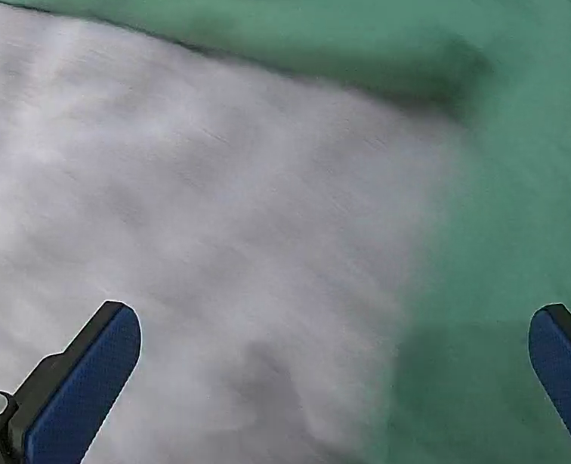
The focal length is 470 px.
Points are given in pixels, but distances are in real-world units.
Going straight from the spot at (x=244, y=456) to the spot at (x=242, y=148) covers 14 cm.
The distance from the camera to the spot at (x=475, y=397) is 17 cm.
Between the spot at (x=242, y=148) and the spot at (x=477, y=307), the one more in the foreground is the spot at (x=477, y=307).
In this photo, of the spot at (x=409, y=359) and the spot at (x=93, y=126), the one closer to the camera is the spot at (x=409, y=359).
Looking through the camera, the spot at (x=369, y=69) is about 21 cm away.
The range from the camera to the spot at (x=244, y=456) is 18 cm.
The spot at (x=369, y=69) and the spot at (x=93, y=126) sit about 14 cm from each other.
